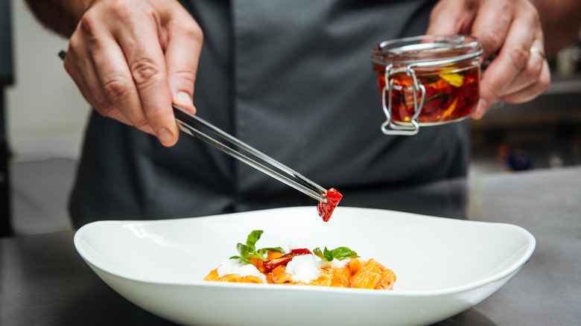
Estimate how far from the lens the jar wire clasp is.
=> 66.9 centimetres
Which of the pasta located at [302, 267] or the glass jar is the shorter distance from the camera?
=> the pasta
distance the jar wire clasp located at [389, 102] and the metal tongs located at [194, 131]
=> 15.4 centimetres
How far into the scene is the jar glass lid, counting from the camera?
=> 66.5 centimetres
